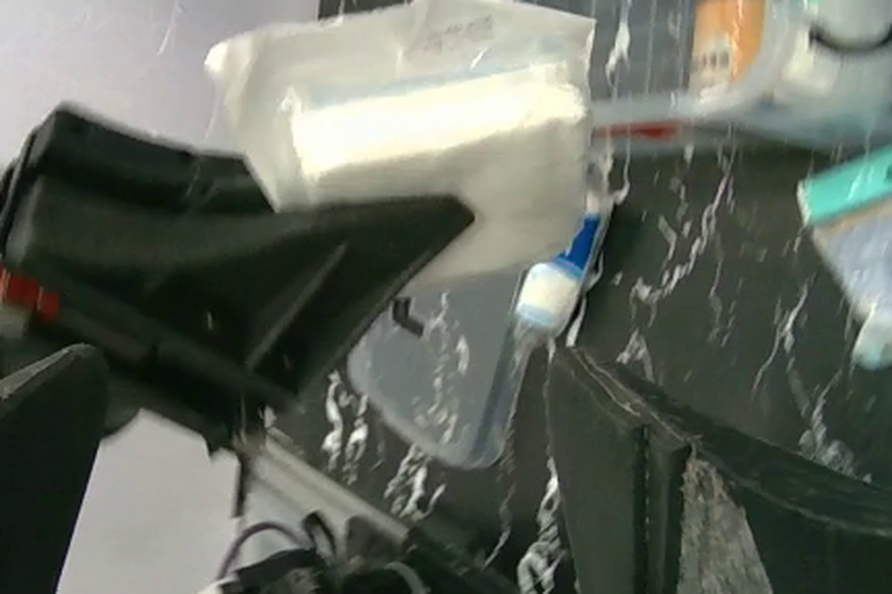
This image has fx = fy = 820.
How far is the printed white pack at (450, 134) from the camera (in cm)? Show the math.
Physical size: about 8.9 cm
Opposite edges: (258, 179), (587, 102)
Apparent size = sqrt((587 - 258)^2 + (179 - 102)^2) = 338 px
Distance = focal length * physical size / apparent size = 820 * 8.9 / 338 = 21.6 cm
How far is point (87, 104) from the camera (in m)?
0.722
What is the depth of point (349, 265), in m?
0.237
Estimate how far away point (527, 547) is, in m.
0.516
